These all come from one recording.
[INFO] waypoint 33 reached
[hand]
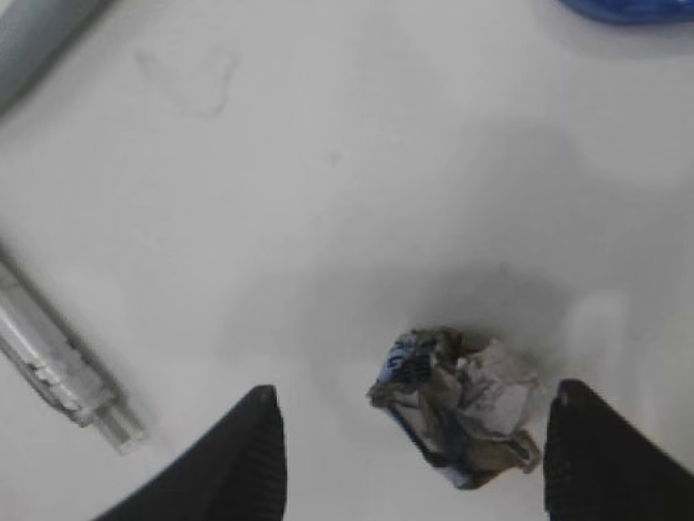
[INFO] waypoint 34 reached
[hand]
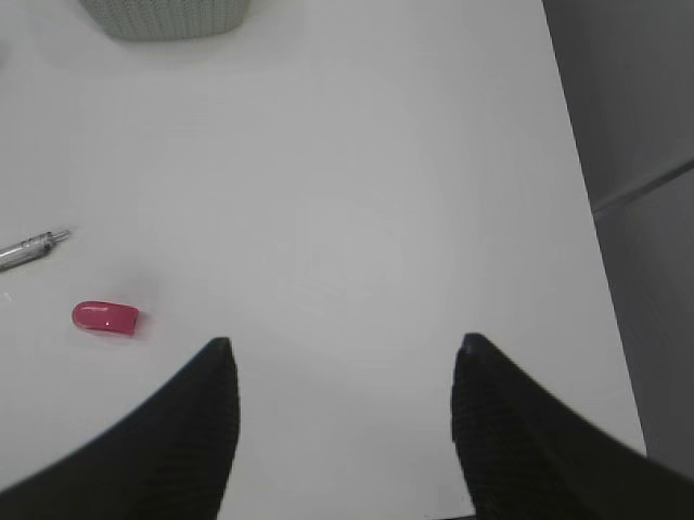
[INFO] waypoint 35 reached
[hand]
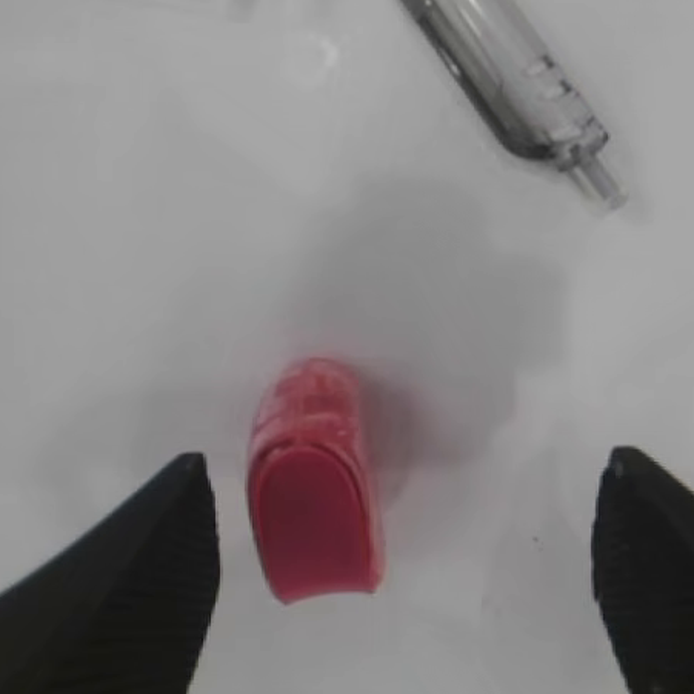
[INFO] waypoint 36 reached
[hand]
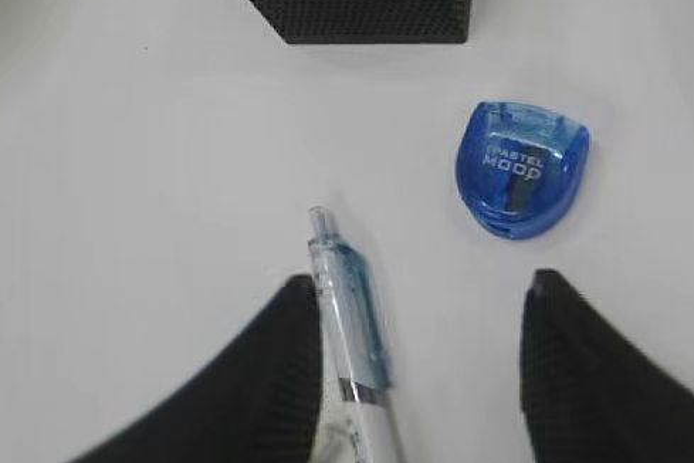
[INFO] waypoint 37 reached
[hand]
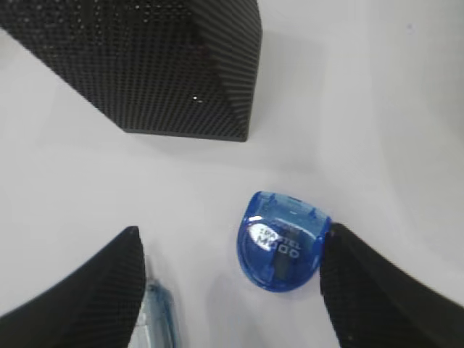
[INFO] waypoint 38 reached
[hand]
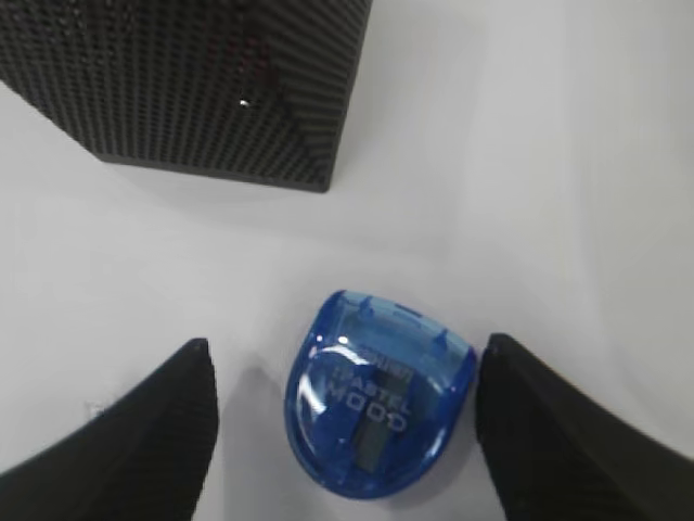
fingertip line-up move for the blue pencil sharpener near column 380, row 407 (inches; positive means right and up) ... (0.3, -0.2)
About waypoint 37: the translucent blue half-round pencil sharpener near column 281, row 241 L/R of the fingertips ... right
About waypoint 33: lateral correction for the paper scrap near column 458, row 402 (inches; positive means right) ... 0.4
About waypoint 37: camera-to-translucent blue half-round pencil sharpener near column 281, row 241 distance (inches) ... 5.9
